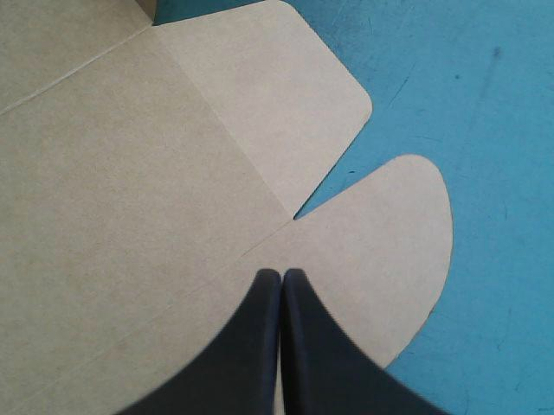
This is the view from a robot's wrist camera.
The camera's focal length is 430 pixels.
Is distance camera to point (366, 28) smaller than 10 cm?
Options: Yes | No
No
Point (235, 105) from point (56, 234), distance?
Options: 26 cm | 14 cm | 47 cm | 8 cm
14 cm
Which one's further back, point (235, 105) or point (497, 312)?
Options: point (497, 312) | point (235, 105)
point (235, 105)
dist point (214, 237) to point (497, 312)?
Options: 12 cm | 8 cm | 18 cm
18 cm
For this image, determine the depth of point (56, 234).
Options: 3 cm | 6 cm | 12 cm | 26 cm
26 cm
Tell me the distance from the viewpoint to point (214, 237).
Options: 27 cm | 101 cm | 14 cm | 52 cm
27 cm
What distance is point (412, 151) from the camera at?
Options: 10 cm | 6 cm | 17 cm | 29 cm
29 cm
